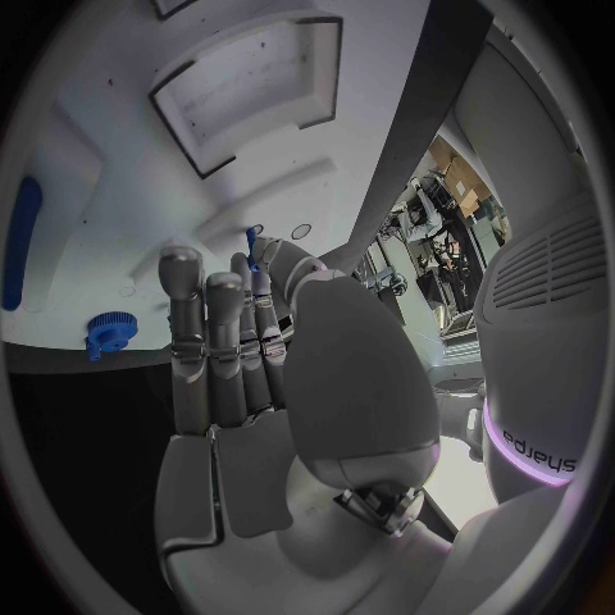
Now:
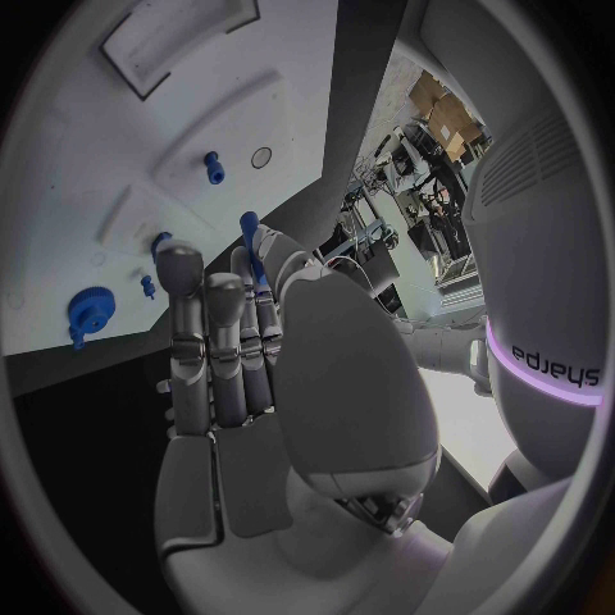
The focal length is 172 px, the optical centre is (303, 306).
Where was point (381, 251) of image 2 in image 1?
[389, 298]
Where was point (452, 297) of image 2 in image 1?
[456, 350]
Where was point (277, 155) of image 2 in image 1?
[315, 230]
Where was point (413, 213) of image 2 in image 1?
[423, 263]
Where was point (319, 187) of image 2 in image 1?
[344, 249]
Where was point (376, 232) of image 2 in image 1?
[385, 279]
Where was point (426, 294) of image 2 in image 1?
[429, 343]
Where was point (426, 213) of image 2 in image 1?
[435, 264]
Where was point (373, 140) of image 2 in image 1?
hidden
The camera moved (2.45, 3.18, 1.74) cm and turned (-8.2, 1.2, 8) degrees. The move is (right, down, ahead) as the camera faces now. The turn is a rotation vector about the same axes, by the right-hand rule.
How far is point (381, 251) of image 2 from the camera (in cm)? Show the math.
Match in image 1: (389, 298)
Lens distortion: too large to triangulate
Depth ≈ 139.7 cm
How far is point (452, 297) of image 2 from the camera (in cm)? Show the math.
Match in image 1: (456, 350)
Lens distortion: too large to triangulate
Depth ≈ 261.2 cm
